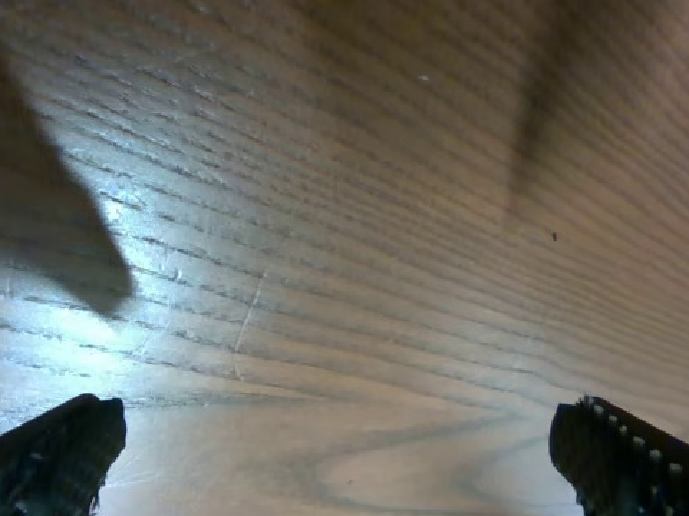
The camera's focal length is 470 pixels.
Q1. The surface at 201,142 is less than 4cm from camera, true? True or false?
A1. false

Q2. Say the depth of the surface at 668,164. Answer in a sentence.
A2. I'd estimate 14cm.

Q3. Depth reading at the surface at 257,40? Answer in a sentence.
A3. It's 8cm away.

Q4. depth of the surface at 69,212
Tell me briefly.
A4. About 9cm from the camera.

